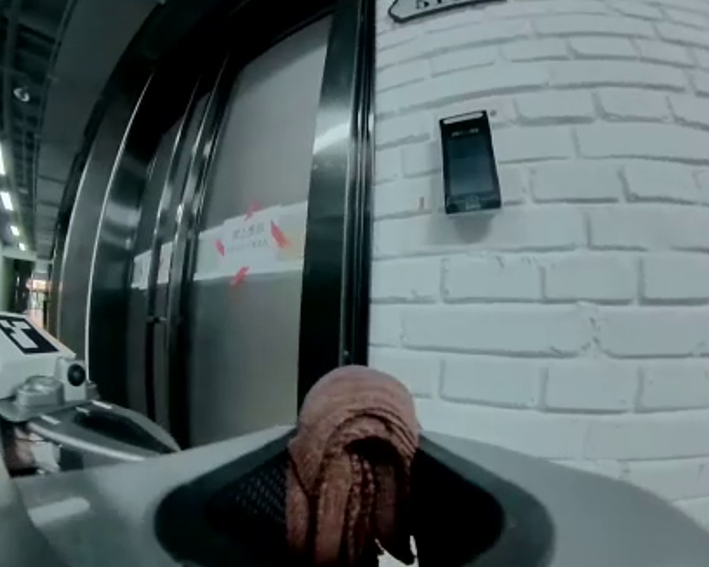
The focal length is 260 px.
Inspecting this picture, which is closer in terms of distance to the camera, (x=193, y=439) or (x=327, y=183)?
(x=327, y=183)

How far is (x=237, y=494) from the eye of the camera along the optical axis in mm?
59

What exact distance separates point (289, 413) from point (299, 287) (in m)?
0.34

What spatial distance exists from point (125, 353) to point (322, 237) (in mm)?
1808

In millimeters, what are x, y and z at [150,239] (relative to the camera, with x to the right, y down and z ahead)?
(-1186, -269, 1307)

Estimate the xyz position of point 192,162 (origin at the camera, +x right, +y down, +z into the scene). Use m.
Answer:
(-0.694, -0.524, 0.979)

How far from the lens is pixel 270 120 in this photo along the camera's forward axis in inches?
34.98

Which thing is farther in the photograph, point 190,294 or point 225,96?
point 225,96

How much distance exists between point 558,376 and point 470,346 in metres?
0.12

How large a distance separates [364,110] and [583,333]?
1.549 feet

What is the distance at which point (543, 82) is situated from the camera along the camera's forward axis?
0.30 meters

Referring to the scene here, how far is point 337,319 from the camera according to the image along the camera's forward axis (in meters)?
0.36

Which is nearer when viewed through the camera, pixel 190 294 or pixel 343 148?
pixel 343 148

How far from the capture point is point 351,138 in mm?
399

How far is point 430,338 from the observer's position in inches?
13.39

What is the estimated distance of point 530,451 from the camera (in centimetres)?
25.4

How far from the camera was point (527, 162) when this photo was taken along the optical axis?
0.30 metres

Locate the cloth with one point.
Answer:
[350, 461]
